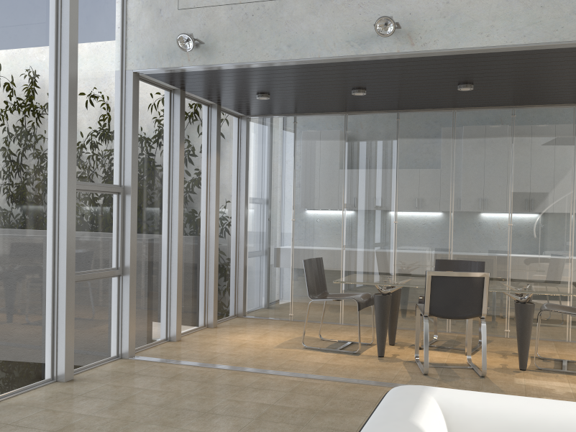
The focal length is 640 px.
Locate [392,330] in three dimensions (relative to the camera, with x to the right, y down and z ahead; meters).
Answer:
(1.13, 1.23, 6.83)

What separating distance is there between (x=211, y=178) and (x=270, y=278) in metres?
1.63

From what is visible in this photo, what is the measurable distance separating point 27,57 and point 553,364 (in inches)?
212

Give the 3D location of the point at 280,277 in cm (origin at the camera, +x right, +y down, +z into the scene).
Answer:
(-10, 80, 837)

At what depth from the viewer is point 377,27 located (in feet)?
16.4

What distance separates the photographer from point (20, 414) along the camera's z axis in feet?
13.9

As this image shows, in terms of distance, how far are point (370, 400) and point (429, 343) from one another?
7.66 ft

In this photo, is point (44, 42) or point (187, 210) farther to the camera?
point (187, 210)

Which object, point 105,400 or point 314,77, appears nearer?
point 105,400

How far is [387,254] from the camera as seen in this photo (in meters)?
7.91

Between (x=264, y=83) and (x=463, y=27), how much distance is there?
2156 millimetres

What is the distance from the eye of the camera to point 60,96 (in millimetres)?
5100

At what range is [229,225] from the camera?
8.36m

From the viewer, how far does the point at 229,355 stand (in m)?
6.19

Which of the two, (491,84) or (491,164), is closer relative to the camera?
(491,84)

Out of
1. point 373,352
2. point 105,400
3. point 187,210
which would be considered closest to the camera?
point 105,400

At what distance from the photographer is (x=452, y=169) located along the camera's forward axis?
7707mm

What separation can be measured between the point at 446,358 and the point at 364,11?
11.1ft

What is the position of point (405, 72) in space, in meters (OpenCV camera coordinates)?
(1.07, -1.30, 5.84)

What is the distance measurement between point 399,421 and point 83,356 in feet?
13.4

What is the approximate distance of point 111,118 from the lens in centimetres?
583

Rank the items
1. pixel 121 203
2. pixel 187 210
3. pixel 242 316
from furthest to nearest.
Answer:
pixel 242 316 → pixel 187 210 → pixel 121 203

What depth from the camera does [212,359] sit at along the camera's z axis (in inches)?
236
